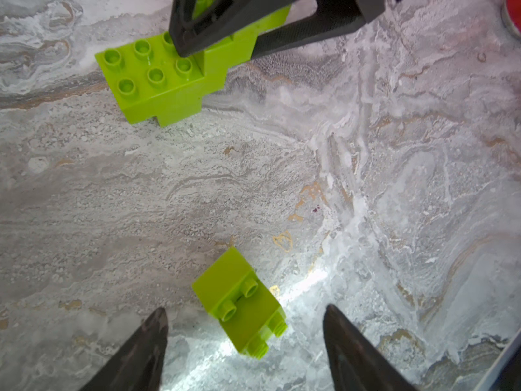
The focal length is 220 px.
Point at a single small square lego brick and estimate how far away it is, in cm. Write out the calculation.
Location: (240, 305)
Opposite edges: (211, 266), (268, 339)
Apparent size = sqrt((268 - 211)**2 + (339 - 266)**2) = 93 px
True size ~ 5.0 cm
Distance from the camera = focal length * true size / apparent size = 220 * 5.0 / 93 = 11.8 cm
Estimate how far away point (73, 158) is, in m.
0.14
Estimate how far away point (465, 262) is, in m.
0.20
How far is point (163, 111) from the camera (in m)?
0.14
